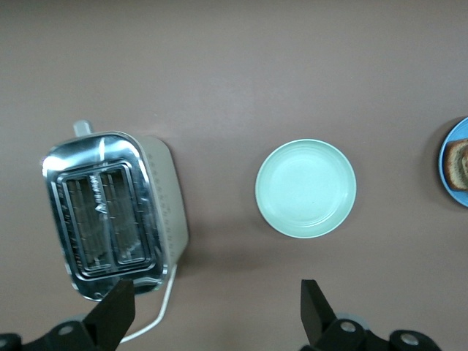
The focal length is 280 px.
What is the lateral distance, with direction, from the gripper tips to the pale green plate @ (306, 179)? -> Right 15.2 centimeters
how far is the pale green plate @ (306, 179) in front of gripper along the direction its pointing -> 41.7 centimeters
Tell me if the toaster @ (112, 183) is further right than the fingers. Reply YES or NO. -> NO
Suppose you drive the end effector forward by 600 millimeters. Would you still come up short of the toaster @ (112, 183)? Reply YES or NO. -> NO
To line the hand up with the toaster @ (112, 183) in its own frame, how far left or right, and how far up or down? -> Left 17.4 centimeters, up 3.3 centimeters
